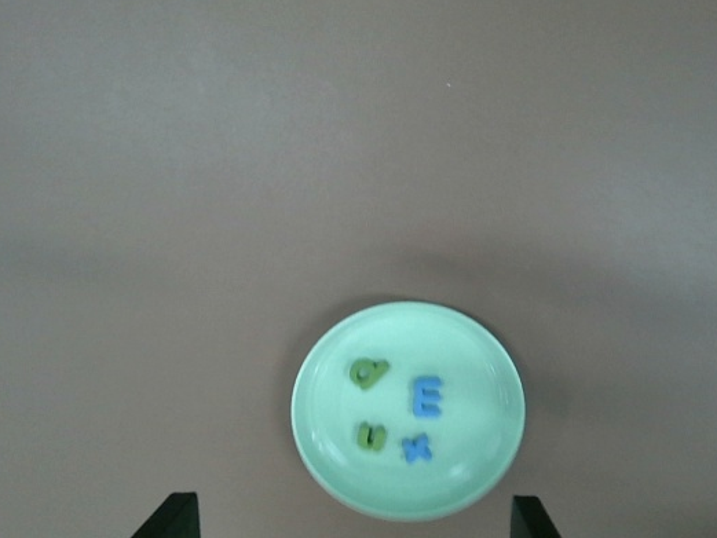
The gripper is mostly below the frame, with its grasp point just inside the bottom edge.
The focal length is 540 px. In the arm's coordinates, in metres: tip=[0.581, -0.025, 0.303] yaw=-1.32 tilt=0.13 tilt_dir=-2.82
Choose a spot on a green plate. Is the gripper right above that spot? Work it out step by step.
Green plate: pixel (446, 401)
Spot straight below the gripper: (372, 321)
Gap right in the picture ≈ 0.064 m
Gap up in the picture ≈ -0.077 m
Picture right, in the arm's axes = (cos(yaw), sin(yaw)) = (cos(-1.32), sin(-1.32)) = (0.248, -0.969)
Picture up, in the arm's axes = (-sin(yaw), cos(yaw)) = (0.969, 0.248)
Move = gap right × picture right + gap up × picture up = 0.064 × (0.248, -0.969) + (-0.077) × (0.969, 0.248) = (-0.059, -0.081) m
Target = tip + move = (0.581, -0.025) + (-0.059, -0.081) = (0.522, -0.106) m
Length of the move = √((-0.059)² + (-0.081)²) = 0.100 m
Lined up (within 0.02 m)? 0.100 ≥ 0.02, so no
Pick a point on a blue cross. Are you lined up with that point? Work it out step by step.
Blue cross: pixel (416, 447)
Spot straight below the gripper: (372, 321)
Gap right in the picture ≈ 0.037 m
Gap up in the picture ≈ -0.119 m
Picture right, in the arm's axes = (cos(yaw), sin(yaw)) = (cos(-1.32), sin(-1.32)) = (0.248, -0.969)
Picture up, in the arm's axes = (-sin(yaw), cos(yaw)) = (0.969, 0.248)
Move = gap right × picture right + gap up × picture up = 0.037 × (0.248, -0.969) + (-0.119) × (0.969, 0.248) = (-0.106, -0.065) m
Target = tip + move = (0.581, -0.025) + (-0.106, -0.065) = (0.475, -0.090) m
Length of the move = √((-0.106)² + (-0.065)²) = 0.124 m
Lined up (within 0.02 m)? 0.124 ≥ 0.02, so no
